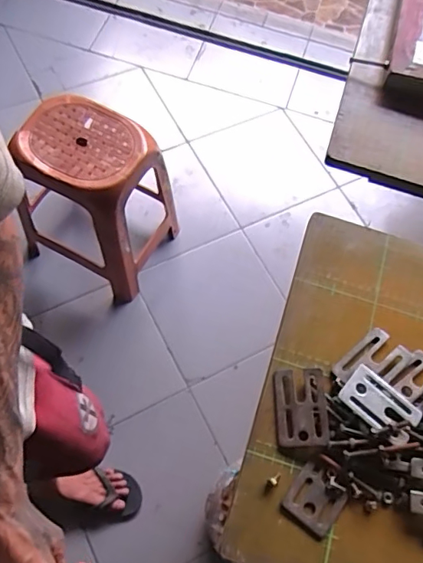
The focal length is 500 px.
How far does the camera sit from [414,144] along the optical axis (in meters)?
0.67

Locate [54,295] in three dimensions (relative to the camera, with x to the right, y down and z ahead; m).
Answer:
(-0.451, 0.040, 1.455)

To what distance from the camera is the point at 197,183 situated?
1701mm

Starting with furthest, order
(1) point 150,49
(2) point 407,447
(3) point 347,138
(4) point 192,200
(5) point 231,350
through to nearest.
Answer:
(1) point 150,49 → (4) point 192,200 → (5) point 231,350 → (3) point 347,138 → (2) point 407,447

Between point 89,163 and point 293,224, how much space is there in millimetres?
722

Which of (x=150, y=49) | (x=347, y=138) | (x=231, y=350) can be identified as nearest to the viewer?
(x=347, y=138)

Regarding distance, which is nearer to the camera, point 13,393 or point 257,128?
point 13,393

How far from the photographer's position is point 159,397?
4.580 feet

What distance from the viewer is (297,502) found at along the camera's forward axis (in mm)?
481

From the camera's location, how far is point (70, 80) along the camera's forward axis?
5.953ft

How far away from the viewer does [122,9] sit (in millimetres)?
1876

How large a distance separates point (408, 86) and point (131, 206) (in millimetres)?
1057

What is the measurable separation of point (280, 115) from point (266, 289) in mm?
694

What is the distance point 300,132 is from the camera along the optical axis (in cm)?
179.1

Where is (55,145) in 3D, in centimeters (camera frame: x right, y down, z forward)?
(-36.5, -31.9, 119.3)

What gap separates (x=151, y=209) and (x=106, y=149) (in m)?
0.42

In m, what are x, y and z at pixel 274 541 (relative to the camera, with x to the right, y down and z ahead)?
(0.059, 0.243, 0.467)

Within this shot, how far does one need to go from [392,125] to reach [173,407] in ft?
3.15

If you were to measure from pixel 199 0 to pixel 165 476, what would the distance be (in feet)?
5.68

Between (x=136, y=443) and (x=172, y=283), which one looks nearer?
(x=136, y=443)

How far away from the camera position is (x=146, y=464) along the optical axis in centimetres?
131.1

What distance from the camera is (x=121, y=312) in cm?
148.4
